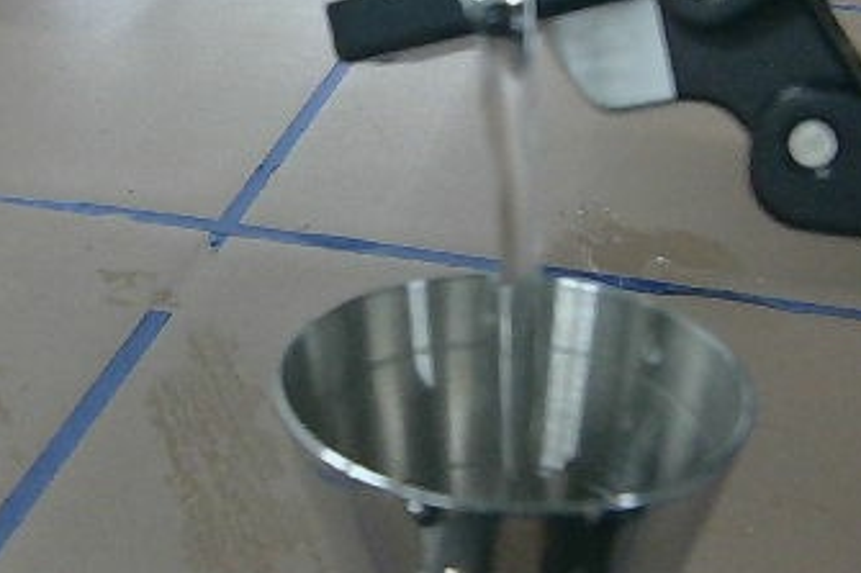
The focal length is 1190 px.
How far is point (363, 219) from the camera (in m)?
0.574
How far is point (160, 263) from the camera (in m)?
0.537
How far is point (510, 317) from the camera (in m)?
0.190
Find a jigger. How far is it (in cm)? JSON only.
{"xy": [520, 445], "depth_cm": 19.2}
